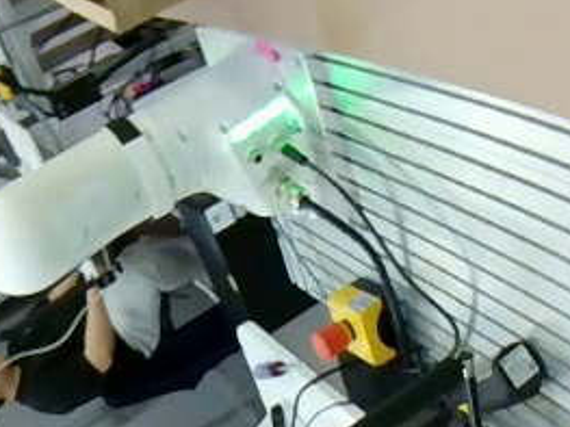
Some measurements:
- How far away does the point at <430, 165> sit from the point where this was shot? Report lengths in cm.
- 73.4 centimetres
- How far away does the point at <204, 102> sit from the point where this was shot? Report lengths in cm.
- 85.8 centimetres
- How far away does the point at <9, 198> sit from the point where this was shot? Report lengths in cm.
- 75.9 centimetres
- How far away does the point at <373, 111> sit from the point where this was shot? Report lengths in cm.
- 77.0 centimetres
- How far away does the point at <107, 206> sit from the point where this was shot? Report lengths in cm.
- 80.5 centimetres
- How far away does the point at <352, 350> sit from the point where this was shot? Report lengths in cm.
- 94.6 centimetres
